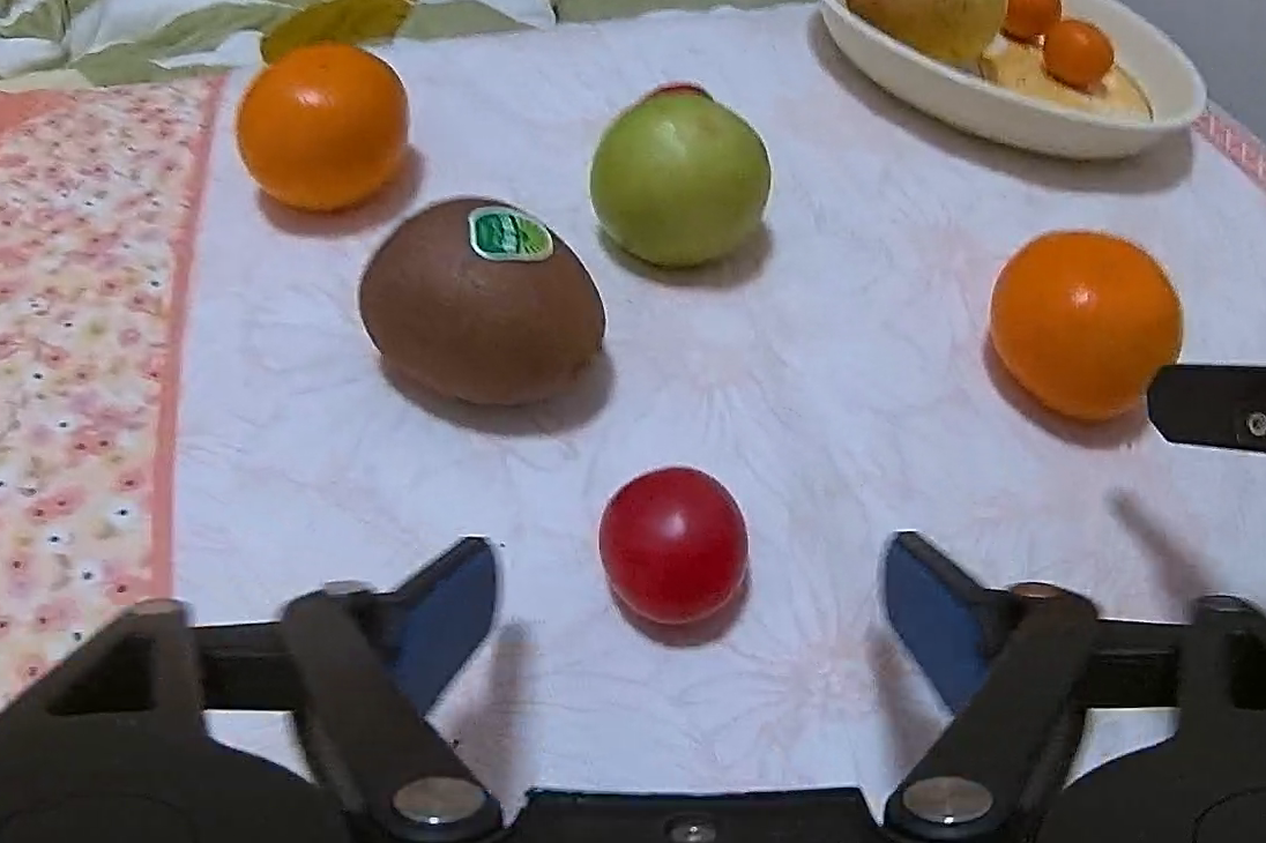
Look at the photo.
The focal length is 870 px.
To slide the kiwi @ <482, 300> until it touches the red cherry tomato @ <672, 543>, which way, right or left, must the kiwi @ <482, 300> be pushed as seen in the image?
right
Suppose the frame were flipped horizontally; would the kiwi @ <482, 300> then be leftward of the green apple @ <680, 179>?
no
